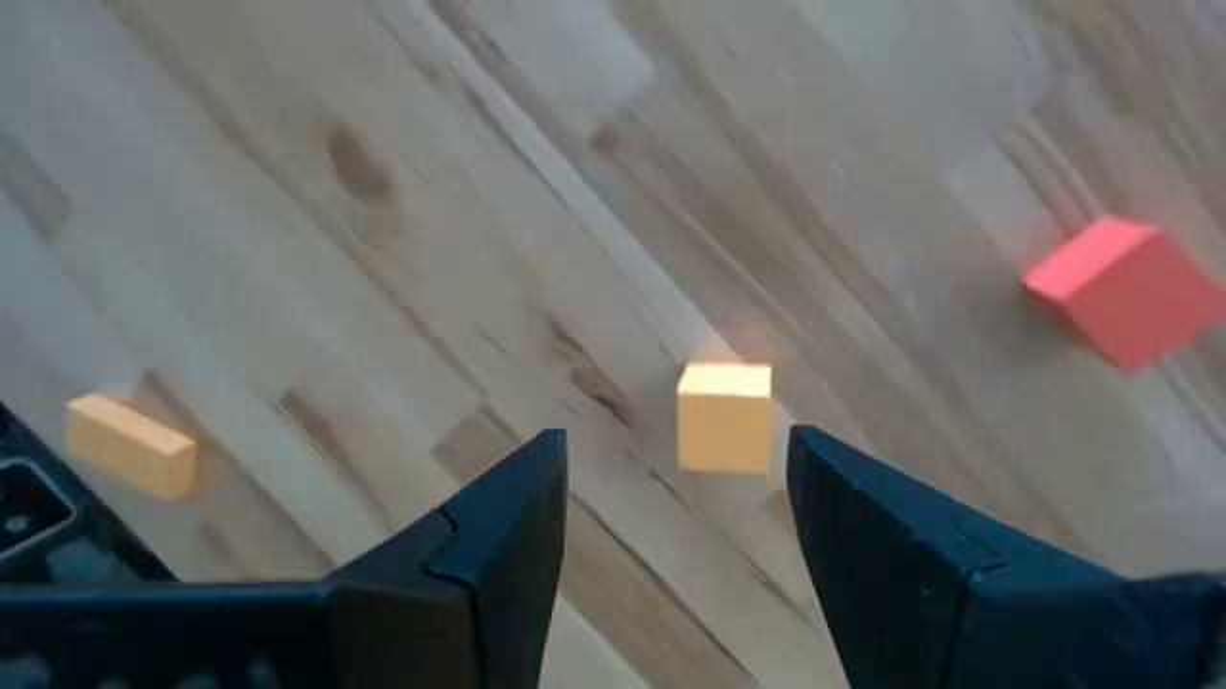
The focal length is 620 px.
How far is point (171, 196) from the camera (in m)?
0.267
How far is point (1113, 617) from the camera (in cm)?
4.3
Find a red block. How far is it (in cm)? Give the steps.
Location: (1121, 278)
Edges: (1075, 237), (1180, 343)
Apparent size = sqrt((1180 - 1075)**2 + (343 - 237)**2) = 149 px
Actual size ~ 4.1 cm
Distance from the camera = focal length * actual size / apparent size = 620 * 4.1 / 149 = 17.1 cm
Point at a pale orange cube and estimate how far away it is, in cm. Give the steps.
Location: (721, 389)
Edges: (679, 420), (771, 420)
Apparent size = 771 - 679 = 92 px
Actual size ~ 3.0 cm
Distance from the camera = focal length * actual size / apparent size = 620 * 3.0 / 92 = 20.2 cm
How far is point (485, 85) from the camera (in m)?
0.222
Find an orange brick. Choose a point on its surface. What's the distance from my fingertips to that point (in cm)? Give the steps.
Where the fingertips would meet: pixel (684, 452), depth ~ 10.9 cm
Orange brick: pixel (117, 439), depth ~ 29.9 cm
Forward = object depth - fingertip depth = 29.9 - 10.9 = 19.0 cm
Right of the fingertips ~ -25.6 cm
Down from the fingertips ~ 2.7 cm
Distance = sqrt(forward**2 + right**2 + down**2) = sqrt(19.0**2 + (-25.6)**2 + 2.7**2) = 32.0 cm
